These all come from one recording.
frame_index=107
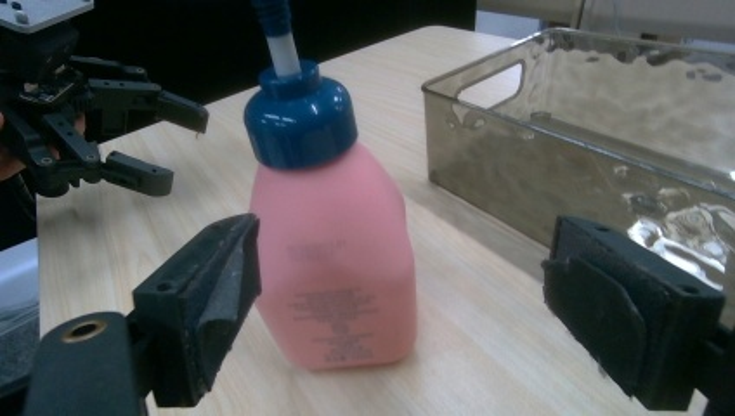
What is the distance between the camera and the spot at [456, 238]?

around 0.248 meters

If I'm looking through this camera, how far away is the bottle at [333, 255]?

around 0.136 meters

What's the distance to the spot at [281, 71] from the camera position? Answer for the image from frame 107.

around 0.120 meters

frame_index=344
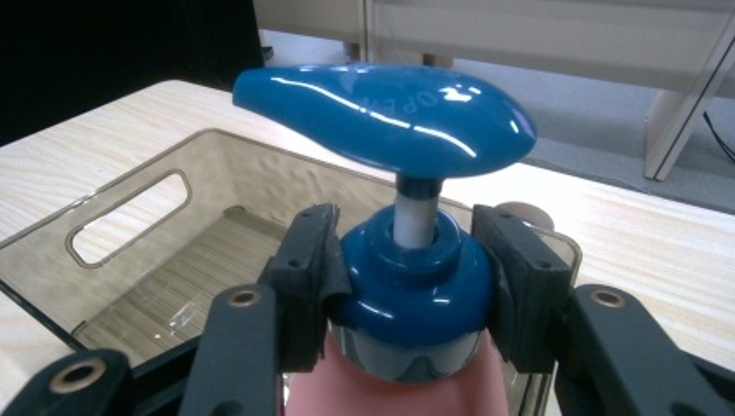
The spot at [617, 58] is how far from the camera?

around 1.300 meters

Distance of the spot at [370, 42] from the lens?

around 1.657 meters

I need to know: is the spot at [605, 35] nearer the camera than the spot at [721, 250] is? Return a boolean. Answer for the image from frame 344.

false

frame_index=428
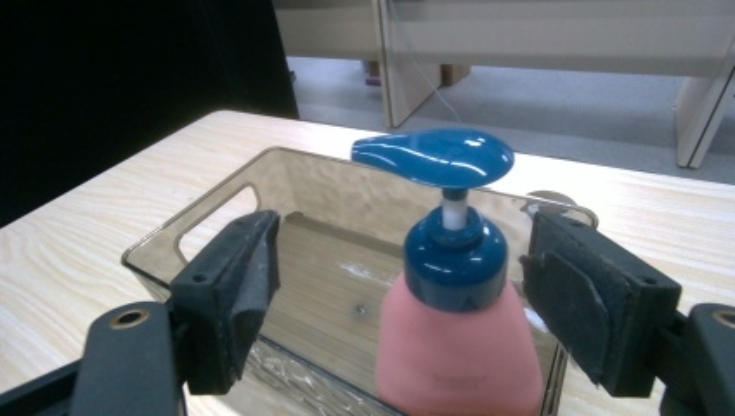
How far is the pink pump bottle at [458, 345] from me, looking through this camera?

around 0.136 meters

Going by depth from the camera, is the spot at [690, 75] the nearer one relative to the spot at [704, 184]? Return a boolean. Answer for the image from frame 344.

true

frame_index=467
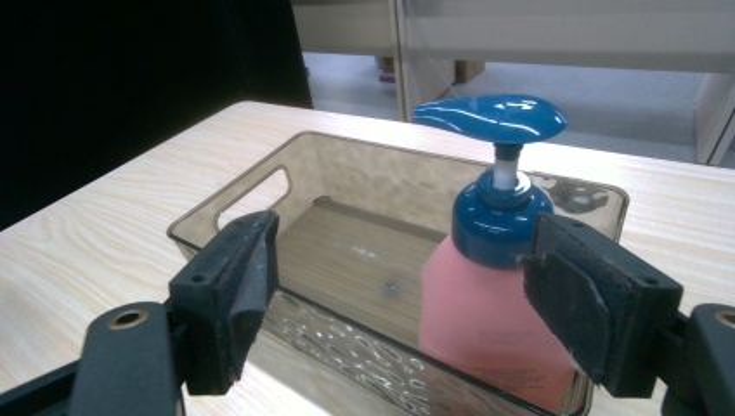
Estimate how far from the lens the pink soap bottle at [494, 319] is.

around 0.147 meters

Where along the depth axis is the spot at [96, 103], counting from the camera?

around 0.915 meters

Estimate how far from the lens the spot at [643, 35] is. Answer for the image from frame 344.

around 1.230 meters

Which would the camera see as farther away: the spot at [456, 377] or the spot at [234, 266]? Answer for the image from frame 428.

the spot at [456, 377]

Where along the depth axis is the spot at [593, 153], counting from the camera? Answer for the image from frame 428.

around 1.614 meters

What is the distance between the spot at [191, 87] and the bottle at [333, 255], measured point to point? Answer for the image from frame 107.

around 0.914 meters

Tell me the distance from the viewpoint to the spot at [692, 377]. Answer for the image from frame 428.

around 0.059 meters

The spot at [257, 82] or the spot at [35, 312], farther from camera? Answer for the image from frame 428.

the spot at [257, 82]

